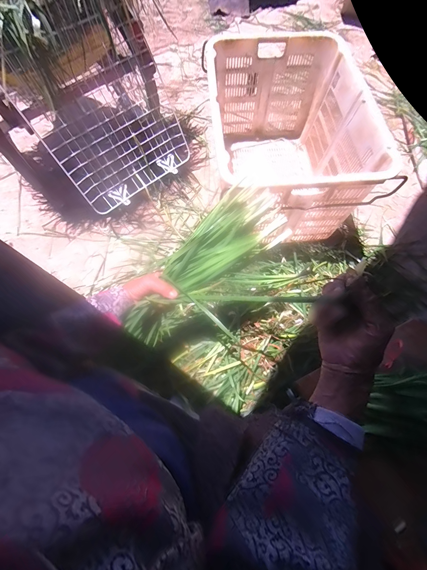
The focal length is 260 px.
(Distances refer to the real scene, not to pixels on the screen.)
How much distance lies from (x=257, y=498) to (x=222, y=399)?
11.94 inches

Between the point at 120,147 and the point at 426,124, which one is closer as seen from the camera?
the point at 120,147

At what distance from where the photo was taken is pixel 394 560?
0.44 metres

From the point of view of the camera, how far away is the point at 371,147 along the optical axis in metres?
0.76

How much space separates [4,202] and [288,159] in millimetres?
1260

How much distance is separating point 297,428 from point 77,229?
1.05 meters

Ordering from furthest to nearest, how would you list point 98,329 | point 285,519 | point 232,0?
point 232,0, point 98,329, point 285,519

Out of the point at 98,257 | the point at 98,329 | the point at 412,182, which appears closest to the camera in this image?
the point at 98,329

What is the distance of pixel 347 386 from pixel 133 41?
3.486 ft

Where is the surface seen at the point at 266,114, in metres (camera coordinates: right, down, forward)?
(0.248, -0.791, 1.183)

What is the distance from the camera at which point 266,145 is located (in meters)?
1.22

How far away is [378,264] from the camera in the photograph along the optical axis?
3.258 feet

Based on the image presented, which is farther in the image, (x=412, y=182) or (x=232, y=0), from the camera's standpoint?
(x=232, y=0)

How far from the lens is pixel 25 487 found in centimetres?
15.9

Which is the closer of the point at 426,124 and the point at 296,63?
the point at 296,63

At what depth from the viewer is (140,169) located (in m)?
0.94

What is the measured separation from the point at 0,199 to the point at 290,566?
55.52 inches

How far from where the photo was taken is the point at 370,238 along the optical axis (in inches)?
41.14

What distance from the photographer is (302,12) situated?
177.4cm

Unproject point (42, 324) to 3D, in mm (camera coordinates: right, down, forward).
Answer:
(-257, 60, 383)

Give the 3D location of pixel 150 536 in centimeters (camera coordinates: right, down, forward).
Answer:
(-4.7, 18.8, 19.1)

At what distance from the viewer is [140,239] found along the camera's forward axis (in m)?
1.02

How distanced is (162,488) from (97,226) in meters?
1.00
